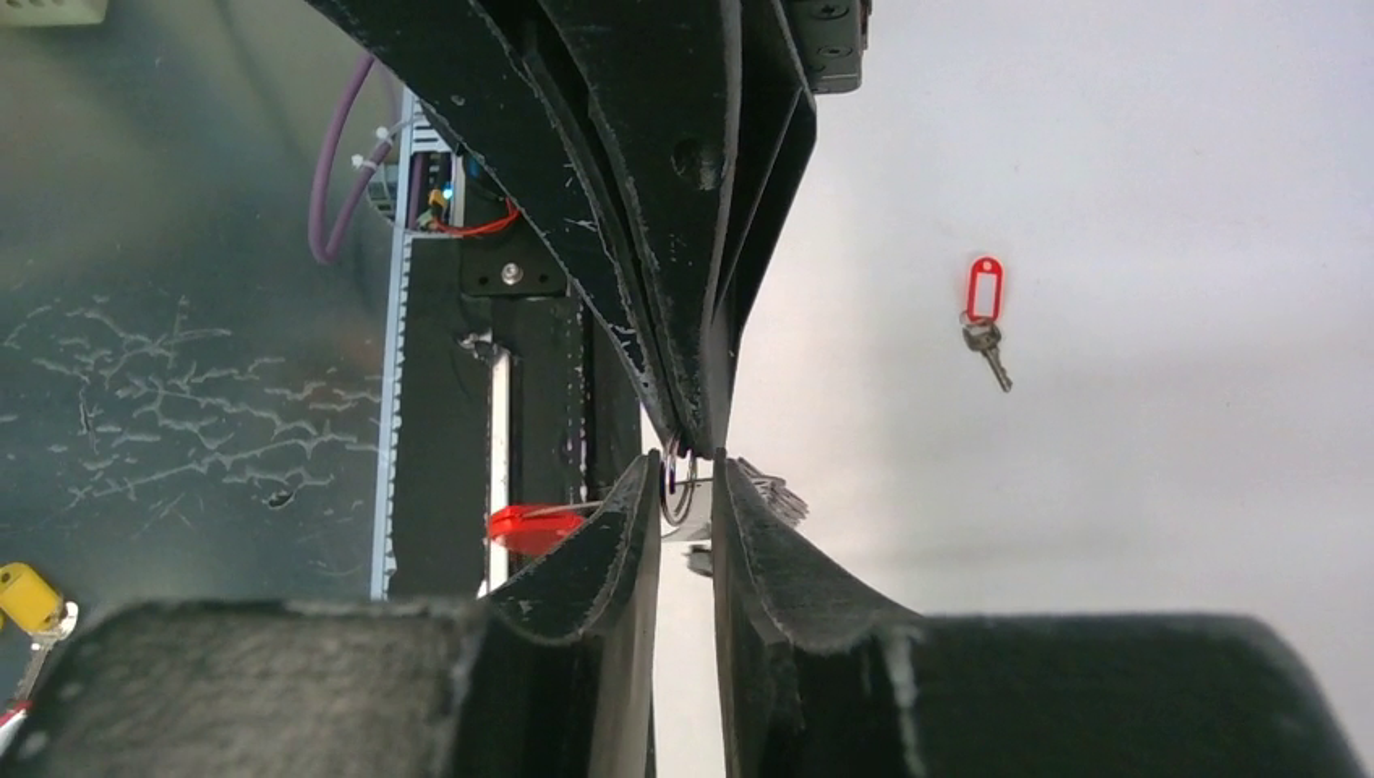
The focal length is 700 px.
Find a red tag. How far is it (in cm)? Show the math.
Location: (985, 274)
Edge pixels: (981, 318), (990, 257)
Apparent size = sqrt((990 - 981)^2 + (318 - 257)^2) = 62 px
Real size ≈ 4.5 cm
Depth = focal length * real size / apparent size = 700 * 4.5 / 62 = 50.8 cm
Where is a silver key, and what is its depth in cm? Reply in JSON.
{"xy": [981, 328], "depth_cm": 48.8}
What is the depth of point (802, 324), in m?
0.484
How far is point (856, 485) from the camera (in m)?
0.452
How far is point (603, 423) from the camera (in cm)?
45.7
